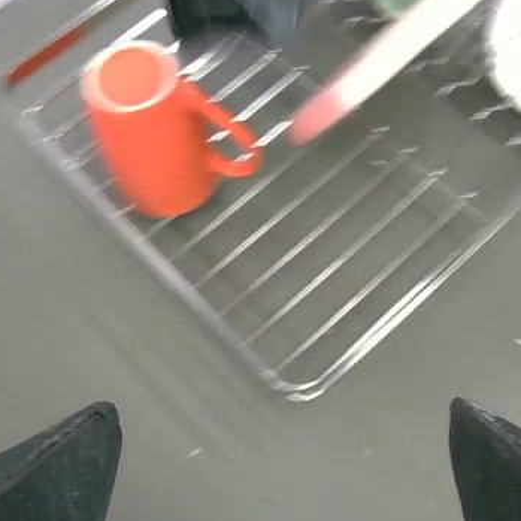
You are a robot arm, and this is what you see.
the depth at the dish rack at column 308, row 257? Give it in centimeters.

It's roughly 45.5 cm from the lens.

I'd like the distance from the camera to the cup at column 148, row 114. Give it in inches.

Its depth is about 14.0 in.

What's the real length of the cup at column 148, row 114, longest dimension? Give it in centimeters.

close to 12.4 cm

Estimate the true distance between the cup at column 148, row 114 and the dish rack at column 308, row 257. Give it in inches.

Straight line: 6.3 in.

